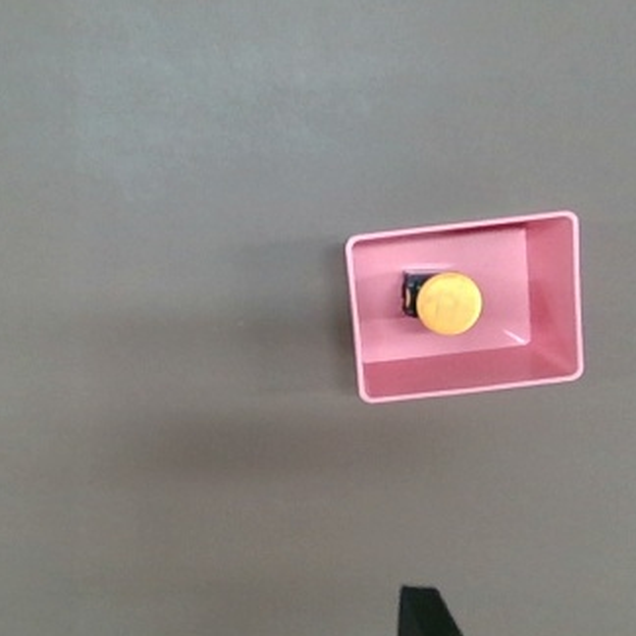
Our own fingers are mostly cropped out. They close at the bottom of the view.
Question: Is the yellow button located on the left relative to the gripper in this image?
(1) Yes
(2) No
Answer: (2) No

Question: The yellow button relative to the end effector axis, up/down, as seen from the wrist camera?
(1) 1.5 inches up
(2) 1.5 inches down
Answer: (1) 1.5 inches up

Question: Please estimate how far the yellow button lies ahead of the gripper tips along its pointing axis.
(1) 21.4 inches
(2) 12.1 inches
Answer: (2) 12.1 inches

